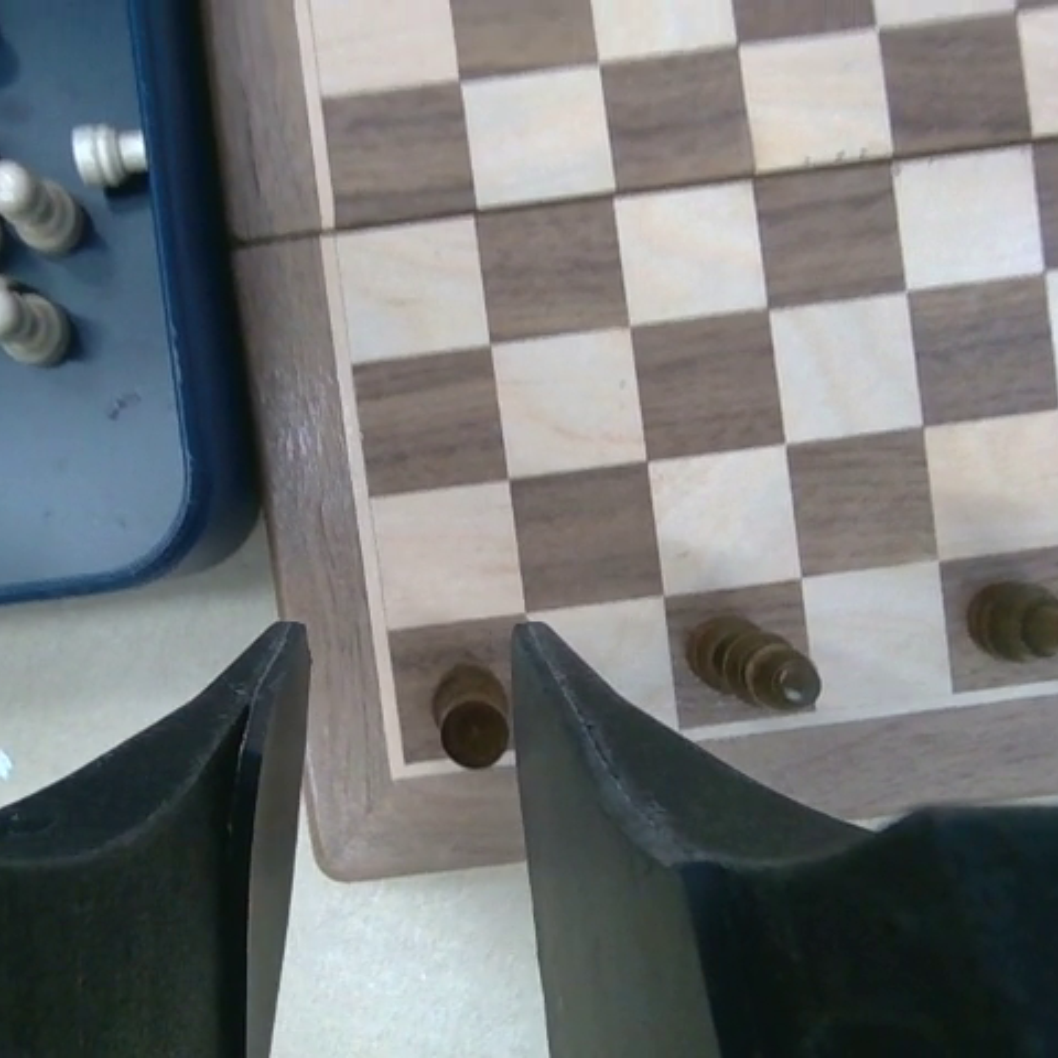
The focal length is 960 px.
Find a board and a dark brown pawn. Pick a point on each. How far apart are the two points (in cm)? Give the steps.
Board: pixel (787, 309), depth ≈ 20.8 cm
Dark brown pawn: pixel (468, 695), depth ≈ 20.6 cm
Gap in the image plane ≈ 10.9 cm
Depth gap = 20.8 - 20.6 = 0.2 cm
Total distance = sqrt(gap in the image plane^2 + depth gap^2) = sqrt(10.9^2 + 0.2^2) = 10.9 cm
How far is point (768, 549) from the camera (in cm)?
21.0
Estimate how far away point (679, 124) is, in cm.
20.8
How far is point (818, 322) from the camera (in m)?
0.21
